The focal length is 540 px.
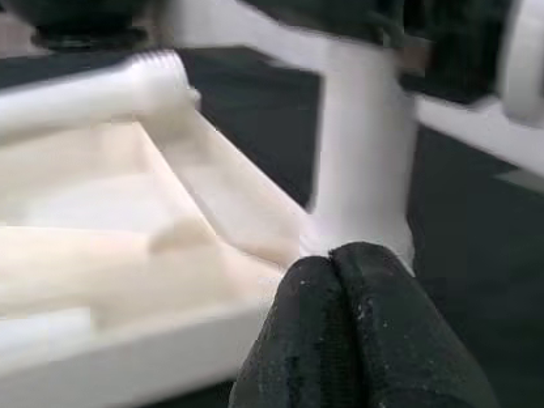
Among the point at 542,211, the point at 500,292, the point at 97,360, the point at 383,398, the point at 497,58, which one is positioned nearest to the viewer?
the point at 383,398

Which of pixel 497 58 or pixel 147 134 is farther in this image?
pixel 147 134

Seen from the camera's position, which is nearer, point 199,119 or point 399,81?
point 399,81

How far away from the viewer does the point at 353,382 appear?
0.063 metres

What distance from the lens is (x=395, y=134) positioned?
211mm

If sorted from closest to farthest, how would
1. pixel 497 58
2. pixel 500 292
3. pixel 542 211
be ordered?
pixel 497 58 → pixel 500 292 → pixel 542 211

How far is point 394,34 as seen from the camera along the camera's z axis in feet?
0.547

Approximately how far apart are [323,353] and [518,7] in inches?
4.87

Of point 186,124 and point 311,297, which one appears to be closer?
point 311,297

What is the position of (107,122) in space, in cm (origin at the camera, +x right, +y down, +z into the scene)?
(-12.6, -6.2, 41.7)

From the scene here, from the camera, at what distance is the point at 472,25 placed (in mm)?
153

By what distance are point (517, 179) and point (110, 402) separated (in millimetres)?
388

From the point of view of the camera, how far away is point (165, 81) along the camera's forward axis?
1.371ft

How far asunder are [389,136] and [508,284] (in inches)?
6.49

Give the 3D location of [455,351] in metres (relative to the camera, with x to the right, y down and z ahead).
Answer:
(0.023, 0.018, 0.064)

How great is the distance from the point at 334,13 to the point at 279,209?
0.159 metres

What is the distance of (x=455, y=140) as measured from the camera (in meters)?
0.548

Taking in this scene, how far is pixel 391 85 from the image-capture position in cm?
19.6

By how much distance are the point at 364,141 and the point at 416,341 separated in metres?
0.155

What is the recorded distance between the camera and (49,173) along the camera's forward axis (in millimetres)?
389

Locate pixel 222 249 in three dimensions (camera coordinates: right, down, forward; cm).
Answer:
(-2.3, 2.2, 25.5)

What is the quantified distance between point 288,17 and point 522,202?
0.308 meters

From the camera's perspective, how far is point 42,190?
0.378 meters
